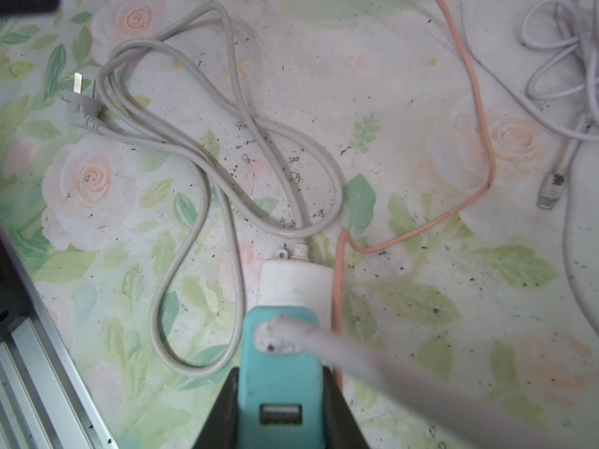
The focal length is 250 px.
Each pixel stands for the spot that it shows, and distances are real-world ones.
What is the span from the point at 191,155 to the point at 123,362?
0.17 m

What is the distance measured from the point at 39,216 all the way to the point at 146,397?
19.8 cm

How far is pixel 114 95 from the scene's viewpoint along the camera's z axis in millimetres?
251

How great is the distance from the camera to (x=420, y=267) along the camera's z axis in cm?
19.4

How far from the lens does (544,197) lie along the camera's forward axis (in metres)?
0.20

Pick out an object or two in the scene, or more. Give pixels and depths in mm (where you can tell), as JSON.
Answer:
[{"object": "teal adapter", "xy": [280, 396], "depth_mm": 71}, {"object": "white power strip", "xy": [294, 283], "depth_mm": 168}, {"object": "white cable", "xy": [387, 369]}]

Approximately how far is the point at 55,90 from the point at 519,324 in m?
0.47

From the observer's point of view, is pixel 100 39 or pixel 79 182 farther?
pixel 100 39

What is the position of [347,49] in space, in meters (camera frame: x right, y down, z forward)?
(0.042, -0.149, 0.243)

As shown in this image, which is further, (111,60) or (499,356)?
(111,60)

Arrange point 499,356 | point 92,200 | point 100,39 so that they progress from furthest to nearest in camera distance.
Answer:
point 100,39 → point 92,200 → point 499,356

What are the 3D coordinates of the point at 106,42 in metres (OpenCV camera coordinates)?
(-0.214, -0.187, 0.271)

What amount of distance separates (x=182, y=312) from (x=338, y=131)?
19.6cm

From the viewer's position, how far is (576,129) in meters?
0.21

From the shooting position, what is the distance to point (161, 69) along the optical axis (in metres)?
0.26

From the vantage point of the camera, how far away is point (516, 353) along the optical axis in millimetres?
177

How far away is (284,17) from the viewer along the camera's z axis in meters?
0.26

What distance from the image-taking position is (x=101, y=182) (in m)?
0.23
